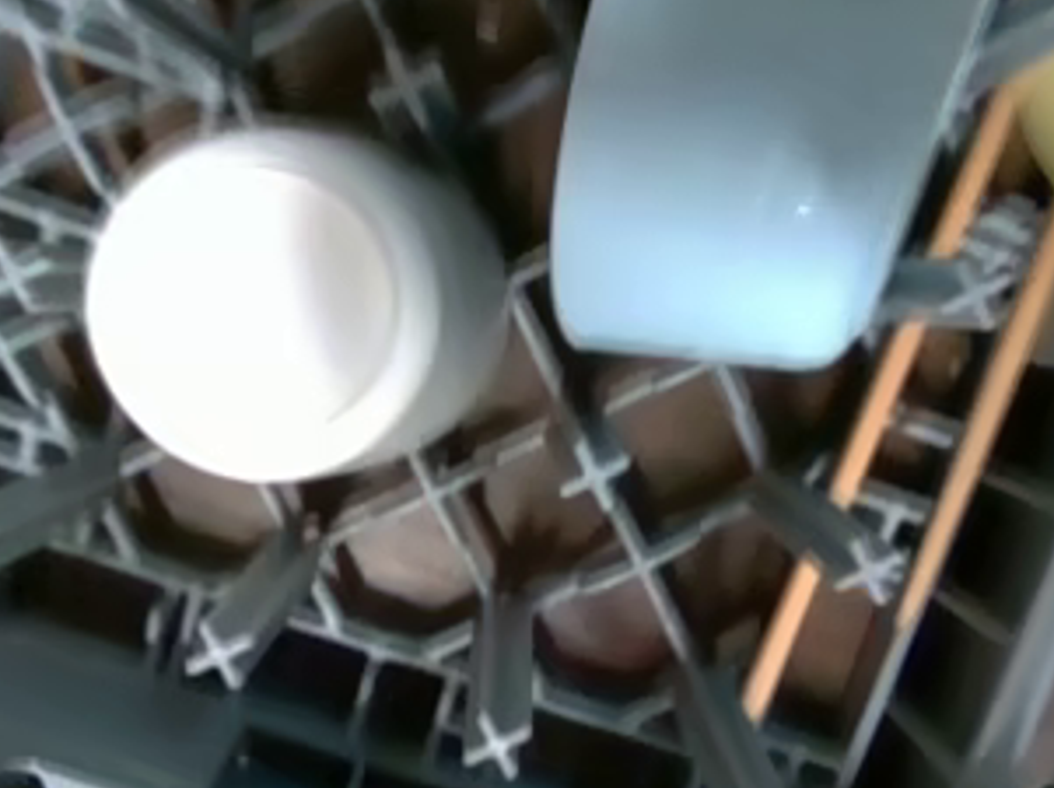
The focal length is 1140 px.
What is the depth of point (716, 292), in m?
0.179
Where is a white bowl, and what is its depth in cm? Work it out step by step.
Location: (295, 264)
Edges: (295, 131), (295, 478)
Apparent span = 478 - 131 = 347 px
Actual span ~ 5.5 cm
Depth = focal length * actual span / apparent span = 1140 * 5.5 / 347 = 18.1 cm
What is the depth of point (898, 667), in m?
0.286
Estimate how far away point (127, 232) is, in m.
0.179
